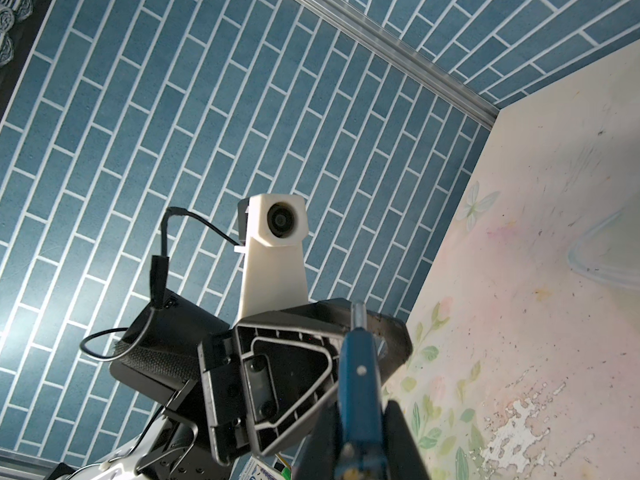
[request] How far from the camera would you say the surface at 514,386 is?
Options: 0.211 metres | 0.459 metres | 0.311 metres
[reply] 0.311 metres
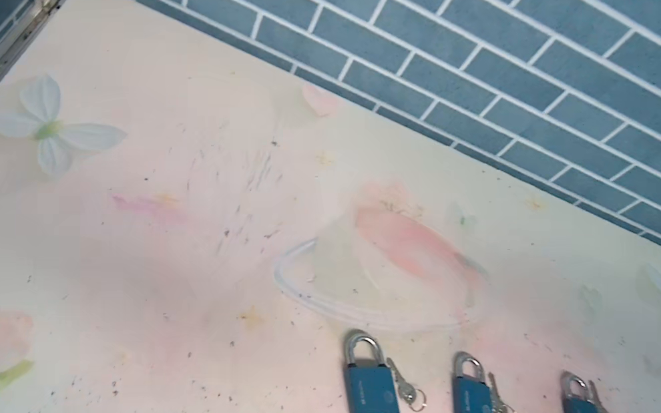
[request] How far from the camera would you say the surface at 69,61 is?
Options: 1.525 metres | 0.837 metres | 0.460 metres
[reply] 0.460 metres
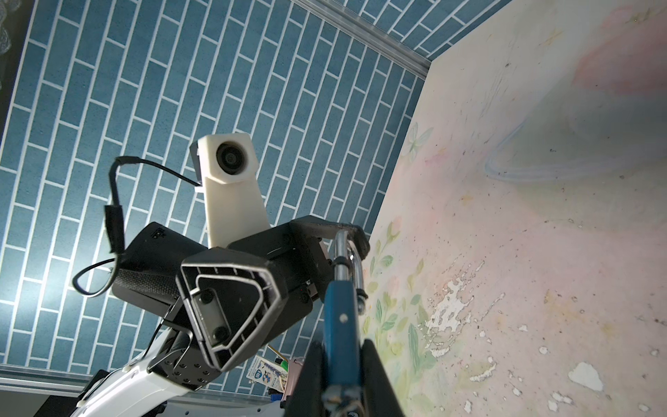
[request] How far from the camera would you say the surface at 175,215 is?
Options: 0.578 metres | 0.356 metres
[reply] 0.578 metres
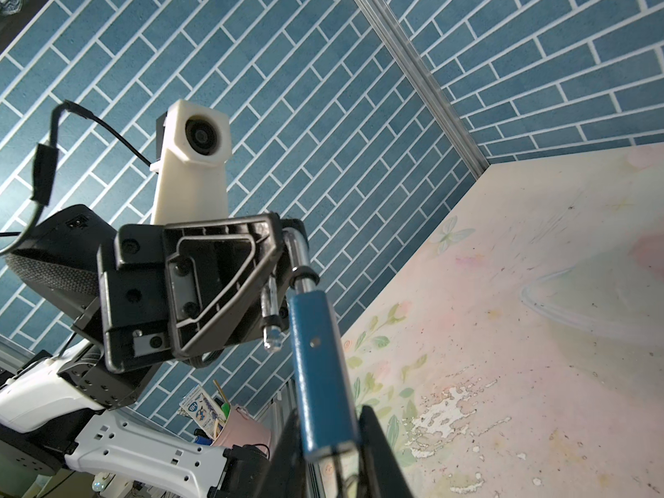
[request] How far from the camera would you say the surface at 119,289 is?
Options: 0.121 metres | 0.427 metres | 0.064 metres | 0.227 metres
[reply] 0.121 metres
